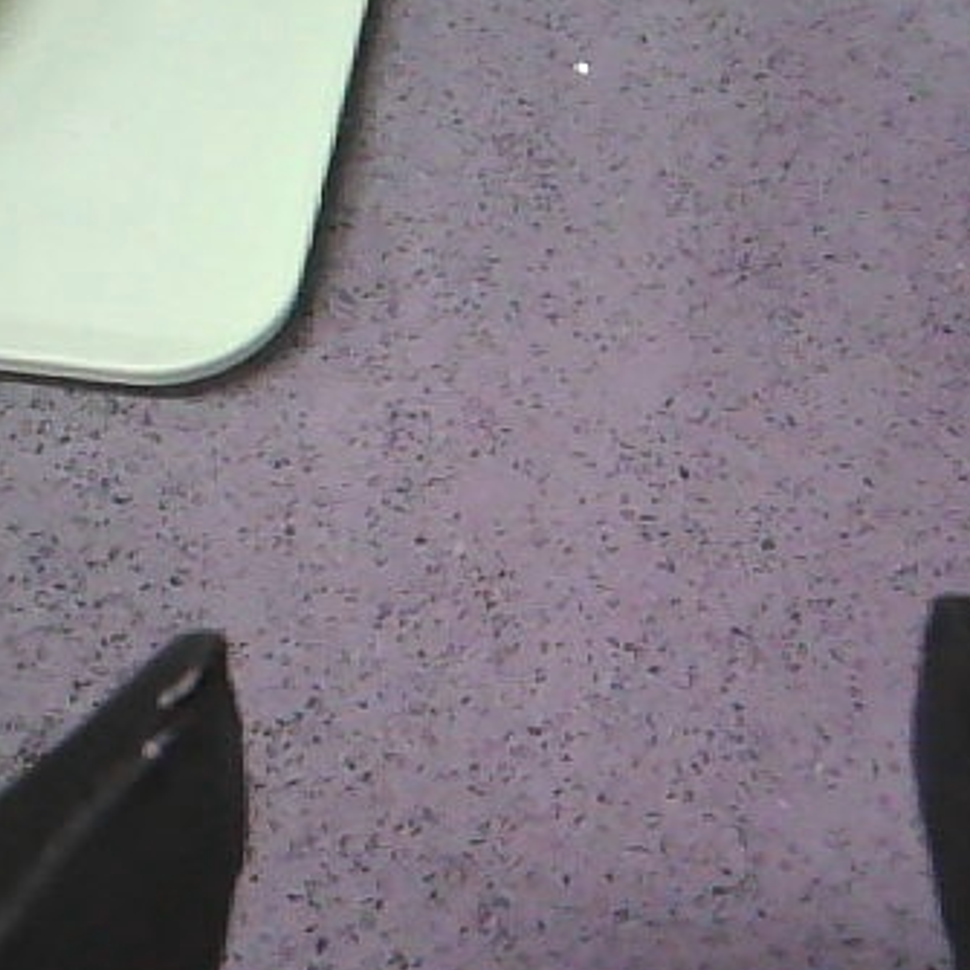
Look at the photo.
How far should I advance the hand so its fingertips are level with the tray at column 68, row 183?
Something like 0.276 meters.
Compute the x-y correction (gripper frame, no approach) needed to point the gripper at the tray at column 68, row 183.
Go 0.139 meters left and 0.027 meters down.
